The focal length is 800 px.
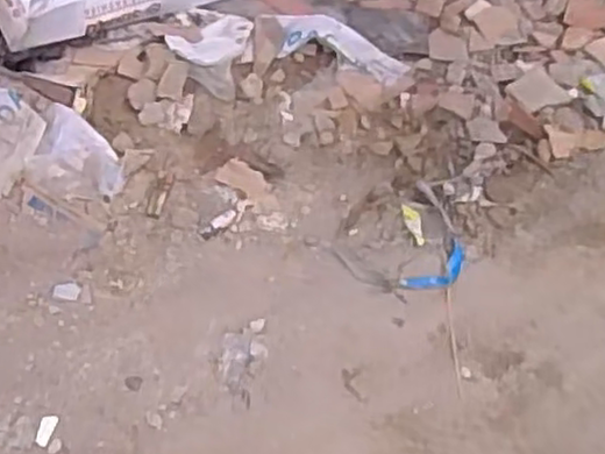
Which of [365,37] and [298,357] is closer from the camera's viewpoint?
[298,357]

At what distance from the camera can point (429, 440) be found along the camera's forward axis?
159.3cm

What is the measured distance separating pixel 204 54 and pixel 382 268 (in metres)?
0.636

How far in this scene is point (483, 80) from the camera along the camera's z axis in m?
1.994

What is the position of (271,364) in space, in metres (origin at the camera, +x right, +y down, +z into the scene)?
(-0.063, 0.268, 1.586)

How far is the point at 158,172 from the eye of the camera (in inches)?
66.89

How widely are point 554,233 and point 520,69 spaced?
1.478 ft

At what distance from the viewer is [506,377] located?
5.487 ft

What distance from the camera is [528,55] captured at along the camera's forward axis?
6.714 ft

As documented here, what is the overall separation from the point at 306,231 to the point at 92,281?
0.462 meters

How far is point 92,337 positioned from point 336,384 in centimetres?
48.5

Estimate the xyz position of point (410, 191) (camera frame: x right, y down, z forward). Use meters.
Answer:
(0.235, -0.081, 1.810)

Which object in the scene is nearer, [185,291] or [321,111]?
[185,291]

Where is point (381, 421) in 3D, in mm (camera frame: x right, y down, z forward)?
(146, 371, 1587)

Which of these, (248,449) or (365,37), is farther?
(365,37)

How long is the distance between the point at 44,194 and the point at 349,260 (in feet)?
2.144

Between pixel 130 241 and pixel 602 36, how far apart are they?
1308 mm

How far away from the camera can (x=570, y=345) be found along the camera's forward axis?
1730 mm

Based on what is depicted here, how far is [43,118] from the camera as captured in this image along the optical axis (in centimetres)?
168.4

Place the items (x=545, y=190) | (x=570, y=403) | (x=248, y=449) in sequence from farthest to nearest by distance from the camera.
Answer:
1. (x=545, y=190)
2. (x=570, y=403)
3. (x=248, y=449)

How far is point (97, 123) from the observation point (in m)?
1.713

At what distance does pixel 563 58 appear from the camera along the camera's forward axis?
2.049 meters

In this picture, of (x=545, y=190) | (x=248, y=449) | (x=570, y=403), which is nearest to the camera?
(x=248, y=449)
